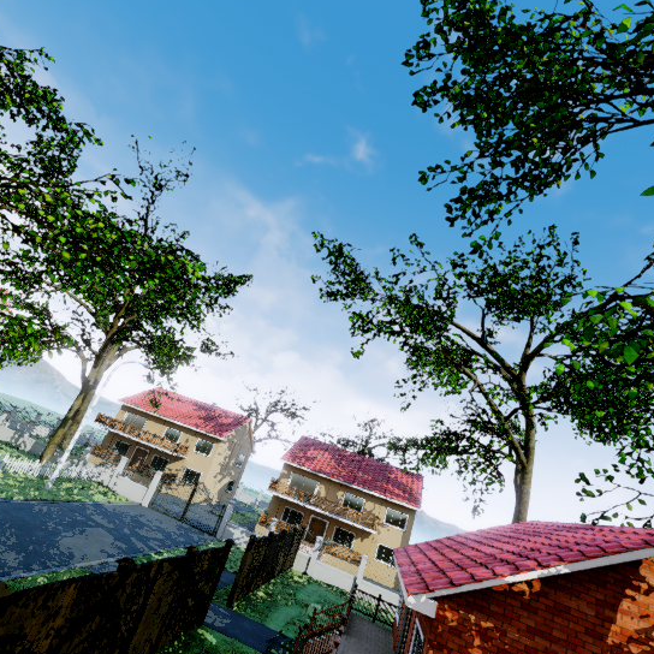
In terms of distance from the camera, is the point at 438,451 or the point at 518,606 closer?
the point at 518,606

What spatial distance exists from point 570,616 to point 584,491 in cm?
552

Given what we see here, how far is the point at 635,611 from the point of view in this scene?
8.28 metres

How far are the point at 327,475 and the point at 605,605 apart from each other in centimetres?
2949

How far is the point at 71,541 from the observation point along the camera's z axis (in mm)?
15550

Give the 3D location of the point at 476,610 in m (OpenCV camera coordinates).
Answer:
(3.31, 6.32, 8.57)

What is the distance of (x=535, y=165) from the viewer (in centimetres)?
674

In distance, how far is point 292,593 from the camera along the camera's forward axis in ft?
63.1

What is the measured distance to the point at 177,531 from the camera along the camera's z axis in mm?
23715

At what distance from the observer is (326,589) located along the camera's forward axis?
22871mm

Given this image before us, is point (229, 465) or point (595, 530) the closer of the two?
point (595, 530)

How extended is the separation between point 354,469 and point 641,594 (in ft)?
103

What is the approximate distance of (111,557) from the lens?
15592 mm

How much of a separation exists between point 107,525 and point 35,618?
652 inches

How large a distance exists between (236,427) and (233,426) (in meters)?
0.32

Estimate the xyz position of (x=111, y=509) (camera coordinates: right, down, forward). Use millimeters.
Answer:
(-13474, 11394, 23159)

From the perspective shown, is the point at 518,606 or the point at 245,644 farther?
the point at 245,644

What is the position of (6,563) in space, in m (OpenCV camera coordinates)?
(-10.28, 7.60, 11.74)

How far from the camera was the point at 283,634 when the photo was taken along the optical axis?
45.2ft

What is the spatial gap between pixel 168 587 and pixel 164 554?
1024cm

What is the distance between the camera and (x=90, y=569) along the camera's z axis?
44.7 ft

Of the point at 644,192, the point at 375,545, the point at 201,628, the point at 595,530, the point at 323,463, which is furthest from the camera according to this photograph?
the point at 323,463

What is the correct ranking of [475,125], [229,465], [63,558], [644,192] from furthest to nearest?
1. [229,465]
2. [63,558]
3. [475,125]
4. [644,192]
